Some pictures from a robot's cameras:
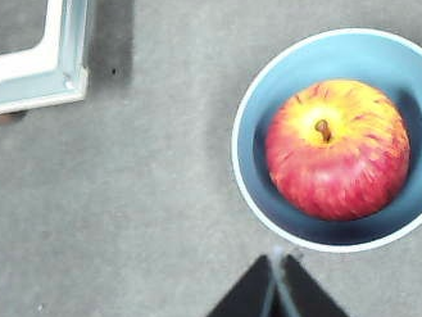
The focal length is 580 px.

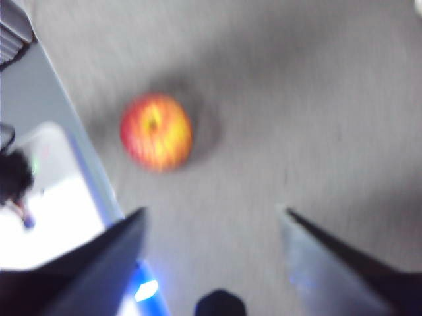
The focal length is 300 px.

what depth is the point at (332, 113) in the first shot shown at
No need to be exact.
29 cm
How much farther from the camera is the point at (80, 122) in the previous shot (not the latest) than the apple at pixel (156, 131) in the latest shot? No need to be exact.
13 cm
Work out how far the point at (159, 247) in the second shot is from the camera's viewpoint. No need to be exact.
33 cm
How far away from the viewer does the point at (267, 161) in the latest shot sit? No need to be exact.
33 cm
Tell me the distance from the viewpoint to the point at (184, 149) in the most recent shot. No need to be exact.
31 cm
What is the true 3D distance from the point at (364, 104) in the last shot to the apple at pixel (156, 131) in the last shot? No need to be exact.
22 cm
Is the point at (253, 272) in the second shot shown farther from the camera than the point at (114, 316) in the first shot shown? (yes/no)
no
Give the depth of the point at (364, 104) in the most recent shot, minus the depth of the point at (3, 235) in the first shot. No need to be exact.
-11 cm
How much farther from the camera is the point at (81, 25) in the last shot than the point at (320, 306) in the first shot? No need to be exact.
31 cm
